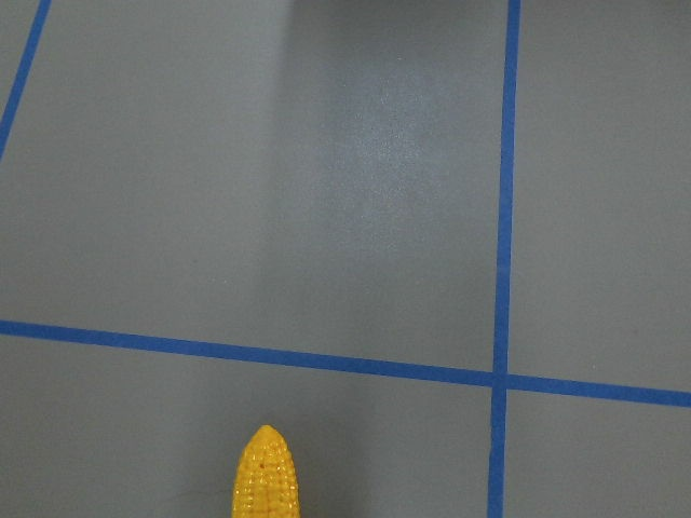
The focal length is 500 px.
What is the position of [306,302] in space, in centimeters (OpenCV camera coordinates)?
(-2.8, 3.3, 35.8)

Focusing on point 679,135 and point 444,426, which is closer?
point 444,426

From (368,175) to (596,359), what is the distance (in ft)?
0.685

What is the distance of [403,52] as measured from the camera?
0.405 metres

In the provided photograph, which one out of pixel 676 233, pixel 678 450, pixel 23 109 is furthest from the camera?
pixel 23 109

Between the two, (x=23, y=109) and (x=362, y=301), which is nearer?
(x=362, y=301)

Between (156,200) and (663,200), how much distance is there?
382 mm

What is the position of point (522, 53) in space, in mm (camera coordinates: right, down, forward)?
(143, -165, 403)

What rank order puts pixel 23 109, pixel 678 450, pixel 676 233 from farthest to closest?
pixel 23 109 > pixel 676 233 > pixel 678 450

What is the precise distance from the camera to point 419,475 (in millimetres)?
330

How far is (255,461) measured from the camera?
11.95 inches

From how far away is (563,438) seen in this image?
0.334m

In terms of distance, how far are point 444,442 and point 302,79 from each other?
29.4 centimetres

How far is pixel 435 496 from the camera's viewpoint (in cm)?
32.7

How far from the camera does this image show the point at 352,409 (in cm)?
34.1

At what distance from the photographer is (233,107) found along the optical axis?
1.301ft

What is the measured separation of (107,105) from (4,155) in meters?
0.088

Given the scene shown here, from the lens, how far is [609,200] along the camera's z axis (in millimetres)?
372

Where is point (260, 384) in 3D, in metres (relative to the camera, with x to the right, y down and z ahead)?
(-0.059, 0.089, 0.346)

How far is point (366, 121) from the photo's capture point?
1.284 feet

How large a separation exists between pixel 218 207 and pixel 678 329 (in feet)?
1.124

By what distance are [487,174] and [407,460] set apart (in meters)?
0.215

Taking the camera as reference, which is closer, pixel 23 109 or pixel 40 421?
pixel 40 421
